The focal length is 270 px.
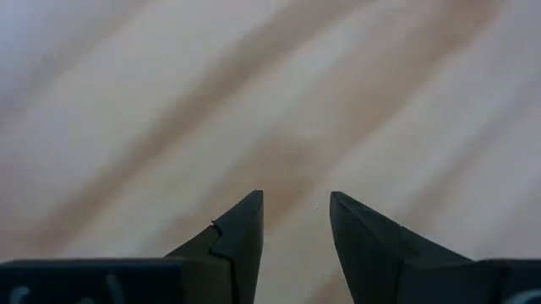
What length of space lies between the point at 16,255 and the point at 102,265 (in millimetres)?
157

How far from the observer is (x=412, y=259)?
0.057 meters

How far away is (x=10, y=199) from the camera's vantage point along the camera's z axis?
0.459 feet

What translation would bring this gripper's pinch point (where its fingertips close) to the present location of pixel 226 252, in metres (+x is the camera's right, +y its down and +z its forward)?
(-0.020, 0.002, -0.050)

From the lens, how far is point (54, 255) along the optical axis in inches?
5.57

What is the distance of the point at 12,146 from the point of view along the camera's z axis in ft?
0.464

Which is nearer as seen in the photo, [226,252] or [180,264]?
[180,264]

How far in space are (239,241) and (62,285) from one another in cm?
3.6

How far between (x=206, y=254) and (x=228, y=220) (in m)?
0.019

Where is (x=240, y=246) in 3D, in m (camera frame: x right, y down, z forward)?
(-0.008, 0.022, 0.065)

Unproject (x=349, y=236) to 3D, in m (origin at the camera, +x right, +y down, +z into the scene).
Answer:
(0.023, 0.025, 0.084)

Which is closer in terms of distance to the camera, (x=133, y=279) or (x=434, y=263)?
(x=133, y=279)

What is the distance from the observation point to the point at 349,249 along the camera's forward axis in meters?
0.084

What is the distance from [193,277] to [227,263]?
0.066 feet

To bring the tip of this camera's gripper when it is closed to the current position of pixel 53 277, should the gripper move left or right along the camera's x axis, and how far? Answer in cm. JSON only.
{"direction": "left", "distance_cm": 3.8}

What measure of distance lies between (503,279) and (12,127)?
0.200 meters

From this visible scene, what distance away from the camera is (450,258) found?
57mm

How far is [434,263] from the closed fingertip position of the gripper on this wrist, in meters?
0.059

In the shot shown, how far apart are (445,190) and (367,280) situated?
131 millimetres

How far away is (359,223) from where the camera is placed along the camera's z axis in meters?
0.077

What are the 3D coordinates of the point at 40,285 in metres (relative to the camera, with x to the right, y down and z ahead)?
(-0.030, 0.017, 0.035)

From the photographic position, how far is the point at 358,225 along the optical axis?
7.7 centimetres

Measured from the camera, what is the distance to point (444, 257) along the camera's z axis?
58 mm
